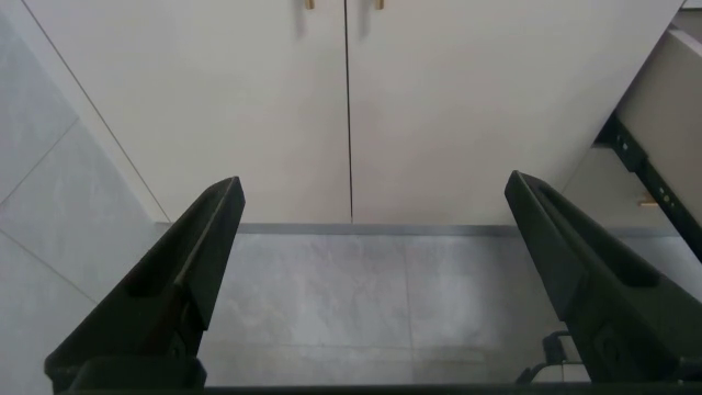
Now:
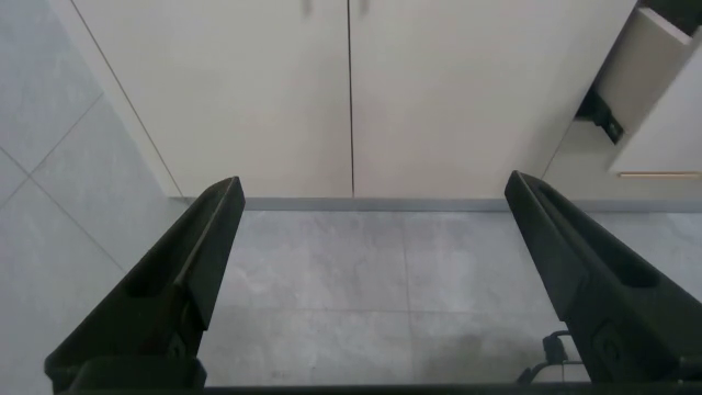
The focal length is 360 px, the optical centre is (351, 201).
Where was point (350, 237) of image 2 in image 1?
[349, 264]
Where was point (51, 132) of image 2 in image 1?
[14, 168]
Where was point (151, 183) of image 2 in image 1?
[135, 211]
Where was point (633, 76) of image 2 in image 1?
[662, 105]
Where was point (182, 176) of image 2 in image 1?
[168, 202]
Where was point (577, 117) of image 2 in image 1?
[595, 145]
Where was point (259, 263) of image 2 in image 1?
[252, 293]
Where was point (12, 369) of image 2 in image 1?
out of view
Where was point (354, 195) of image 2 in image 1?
[353, 220]
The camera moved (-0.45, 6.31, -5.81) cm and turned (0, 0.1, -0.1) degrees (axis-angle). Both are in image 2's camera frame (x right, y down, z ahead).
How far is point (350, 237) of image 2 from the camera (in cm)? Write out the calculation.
In image 1: (349, 264)
Lens distortion: small
Corrected for the turn = (349, 264) rotated by (0, -0.1, 0.1) degrees = (348, 264)
Disparity in y = 264 - 237 = 27 px
Pixels from centre = 264 - 201 = 63 px
Depth = (focal length * move down - pixels from centre * move ahead) / disparity = (360 * 6.31 - 63 * (-5.81)) / 27 = (2271.6 - (-366.03)) / 27 = 2637.63 / 27 = 97.7 cm
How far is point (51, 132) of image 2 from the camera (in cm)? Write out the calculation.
In image 1: (14, 168)
Lens distortion: small
Corrected for the turn = (14, 168) rotated by (0, -0.1, 0.1) degrees = (13, 167)
Disparity in x = 13 - 51 = -38 px
Pixels from centre = 13 - 351 = -338 px
Depth = (focal length * move right - pixels from centre * move ahead) / disparity = (360 * (-0.45) - (-338) * (-5.81)) / (-38) = (-162 - 1963.78) / (-38) = -2125.78 / (-38) = 55.9 cm
